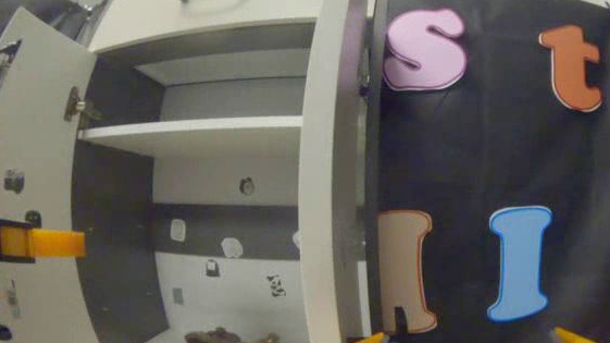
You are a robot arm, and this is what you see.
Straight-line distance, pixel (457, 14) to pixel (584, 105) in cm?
Around 38.4 cm.
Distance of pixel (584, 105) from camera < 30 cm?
no
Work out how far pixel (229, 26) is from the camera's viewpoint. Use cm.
That's 48.9 cm.
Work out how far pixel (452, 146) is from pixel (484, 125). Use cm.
It's about 8.5 cm.
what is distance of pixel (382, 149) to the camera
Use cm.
71.2 cm.
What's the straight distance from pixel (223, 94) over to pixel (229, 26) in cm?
It's about 30.1 cm.
